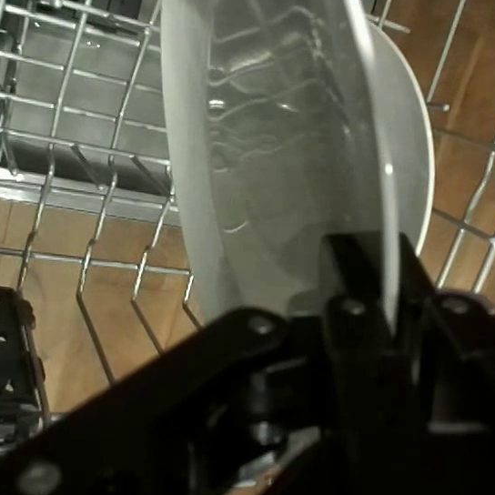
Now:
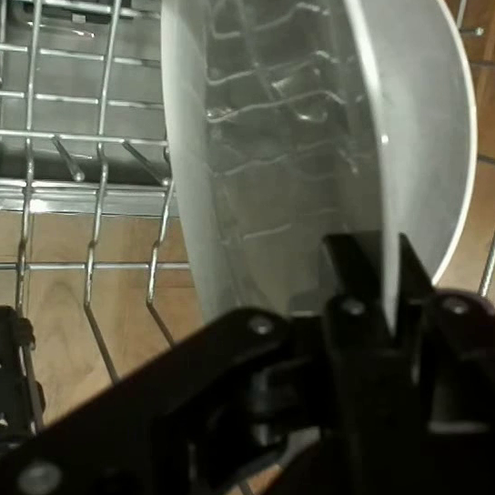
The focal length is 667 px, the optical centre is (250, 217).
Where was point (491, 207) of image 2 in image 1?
[439, 252]
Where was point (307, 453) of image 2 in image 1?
on the gripper
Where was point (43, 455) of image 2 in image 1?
on the gripper
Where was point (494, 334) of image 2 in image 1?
on the gripper
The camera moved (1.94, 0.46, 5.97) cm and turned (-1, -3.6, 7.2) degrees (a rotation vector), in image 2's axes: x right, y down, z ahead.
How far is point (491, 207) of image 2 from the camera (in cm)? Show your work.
In image 1: (439, 252)
Lens distortion: small
Without the rotation = (439, 252) rotated by (1, 3.6, -7.2) degrees = (487, 214)
Shift in y = 214 − 207 = 7 px, too small to triangulate
Depth by eye ≈ 129.9 cm
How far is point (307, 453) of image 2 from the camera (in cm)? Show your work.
In image 1: it moves with the camera, so can't triangulate
Depth by eye ≈ 9.3 cm
